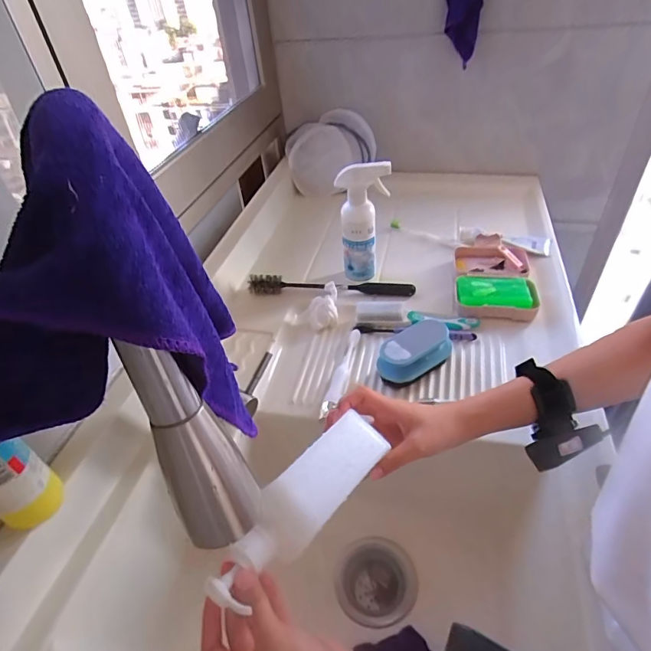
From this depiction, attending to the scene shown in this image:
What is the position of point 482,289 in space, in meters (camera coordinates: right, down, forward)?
(0.248, -0.056, 0.684)

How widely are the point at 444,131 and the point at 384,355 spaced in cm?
93.3

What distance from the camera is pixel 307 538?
342 mm

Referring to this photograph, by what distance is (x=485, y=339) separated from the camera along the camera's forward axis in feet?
2.116

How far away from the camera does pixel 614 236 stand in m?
1.065

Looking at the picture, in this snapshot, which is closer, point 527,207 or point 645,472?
point 645,472

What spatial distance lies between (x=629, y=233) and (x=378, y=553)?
942 millimetres

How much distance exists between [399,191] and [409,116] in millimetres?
371

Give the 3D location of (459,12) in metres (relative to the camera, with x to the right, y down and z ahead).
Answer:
(0.252, -0.587, 0.816)

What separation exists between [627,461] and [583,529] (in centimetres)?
19.4

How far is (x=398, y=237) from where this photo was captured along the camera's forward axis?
86.3 cm

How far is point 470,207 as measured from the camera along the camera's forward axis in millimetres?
923

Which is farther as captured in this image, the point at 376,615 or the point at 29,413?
the point at 376,615

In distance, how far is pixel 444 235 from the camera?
0.858 metres

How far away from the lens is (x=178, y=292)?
0.238m

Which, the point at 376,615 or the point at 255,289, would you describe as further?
the point at 255,289

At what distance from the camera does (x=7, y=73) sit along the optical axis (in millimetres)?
411

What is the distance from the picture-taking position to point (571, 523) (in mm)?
452

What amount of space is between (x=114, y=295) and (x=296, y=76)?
93.7 centimetres

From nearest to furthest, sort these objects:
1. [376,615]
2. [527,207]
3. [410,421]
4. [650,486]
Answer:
1. [650,486]
2. [410,421]
3. [376,615]
4. [527,207]

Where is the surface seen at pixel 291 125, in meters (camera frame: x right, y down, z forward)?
(-0.082, -0.479, 1.044)

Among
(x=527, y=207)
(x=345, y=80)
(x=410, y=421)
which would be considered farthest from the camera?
(x=345, y=80)

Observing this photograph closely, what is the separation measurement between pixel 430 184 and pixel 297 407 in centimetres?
65.3
